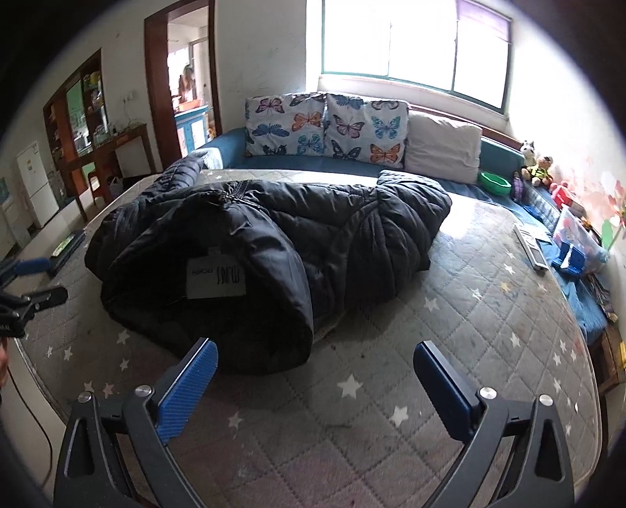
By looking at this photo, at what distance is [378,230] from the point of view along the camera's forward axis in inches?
9.19

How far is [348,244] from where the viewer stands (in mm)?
230

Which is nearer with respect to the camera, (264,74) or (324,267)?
(324,267)

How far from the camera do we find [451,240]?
37.7 cm

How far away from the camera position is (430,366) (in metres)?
0.089

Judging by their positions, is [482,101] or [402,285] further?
[482,101]

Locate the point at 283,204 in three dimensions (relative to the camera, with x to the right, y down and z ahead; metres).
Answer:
(-0.030, -0.061, 0.224)

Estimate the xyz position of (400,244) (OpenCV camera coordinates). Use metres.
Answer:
(0.087, -0.024, 0.231)

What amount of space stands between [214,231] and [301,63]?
6.034 feet

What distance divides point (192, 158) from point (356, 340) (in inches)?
24.94

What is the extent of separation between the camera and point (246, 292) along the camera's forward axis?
0.669ft

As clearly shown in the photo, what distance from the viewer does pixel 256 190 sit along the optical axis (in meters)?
0.229

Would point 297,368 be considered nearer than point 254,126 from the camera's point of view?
Yes

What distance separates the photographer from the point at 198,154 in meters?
1.130

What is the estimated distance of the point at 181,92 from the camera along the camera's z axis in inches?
87.92

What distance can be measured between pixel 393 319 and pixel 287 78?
1.846m

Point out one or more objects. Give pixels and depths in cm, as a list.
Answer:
- coat (273, 250): 16.4 cm
- white pillow (444, 148): 132.5 cm
- white label (216, 276): 20.1 cm

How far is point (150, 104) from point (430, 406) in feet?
8.614
